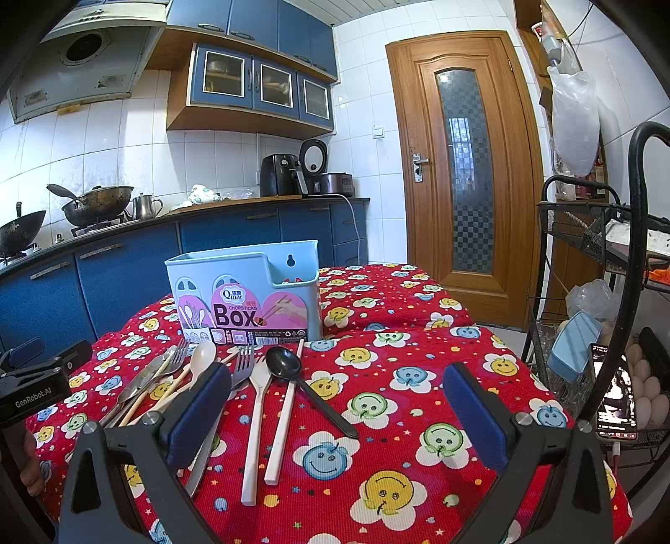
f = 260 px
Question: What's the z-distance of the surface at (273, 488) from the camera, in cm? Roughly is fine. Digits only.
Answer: 11

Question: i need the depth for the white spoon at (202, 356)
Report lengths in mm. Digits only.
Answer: 236

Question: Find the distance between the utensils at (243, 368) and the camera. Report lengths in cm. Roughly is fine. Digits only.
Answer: 23

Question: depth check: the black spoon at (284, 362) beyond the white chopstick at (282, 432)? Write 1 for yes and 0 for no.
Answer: 1

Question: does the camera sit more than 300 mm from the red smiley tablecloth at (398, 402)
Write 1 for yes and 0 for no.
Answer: 0

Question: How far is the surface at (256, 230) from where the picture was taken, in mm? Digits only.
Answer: 1010

